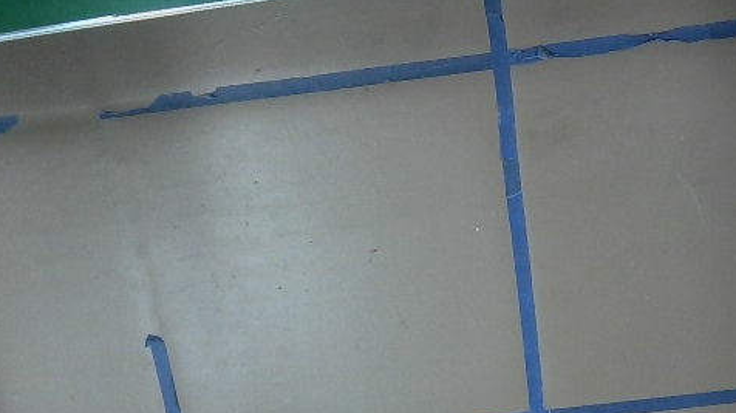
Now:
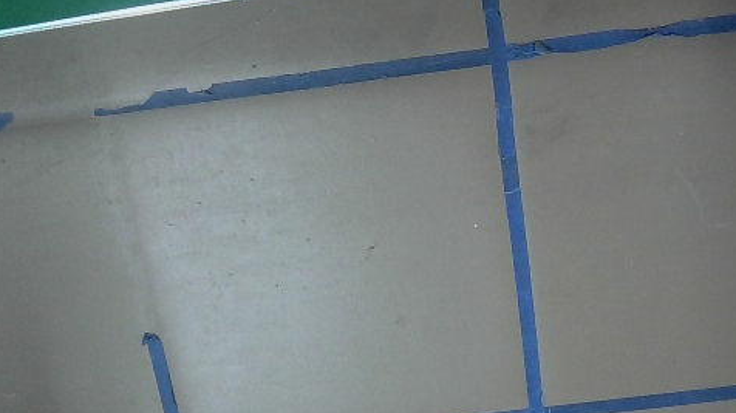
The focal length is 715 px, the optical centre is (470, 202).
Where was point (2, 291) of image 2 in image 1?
[6, 293]
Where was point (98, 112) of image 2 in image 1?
[103, 115]
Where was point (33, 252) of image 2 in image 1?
[37, 254]
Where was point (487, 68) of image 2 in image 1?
[490, 73]
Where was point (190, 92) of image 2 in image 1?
[195, 95]
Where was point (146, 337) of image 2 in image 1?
[149, 339]
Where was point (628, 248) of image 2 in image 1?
[629, 252]
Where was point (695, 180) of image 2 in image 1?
[695, 184]
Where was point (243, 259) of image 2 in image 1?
[246, 261]
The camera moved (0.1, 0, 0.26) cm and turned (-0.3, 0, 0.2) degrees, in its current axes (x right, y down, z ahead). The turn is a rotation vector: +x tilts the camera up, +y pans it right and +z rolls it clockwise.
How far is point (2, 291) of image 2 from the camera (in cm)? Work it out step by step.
In image 1: (6, 293)
Lens distortion: small
With the camera's turn undone = (6, 293) rotated by (0.3, 0, -0.2) degrees = (7, 291)
Disparity in x = 7 - 2 = 5 px, too small to triangulate
Depth by eye ≈ 46.8 cm
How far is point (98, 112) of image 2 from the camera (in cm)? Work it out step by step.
In image 1: (103, 115)
Lens distortion: small
With the camera's turn undone = (103, 115) rotated by (0.3, 0, -0.2) degrees = (102, 112)
Disparity in x = 102 - 98 = 4 px, too small to triangulate
Depth by eye ≈ 44.1 cm
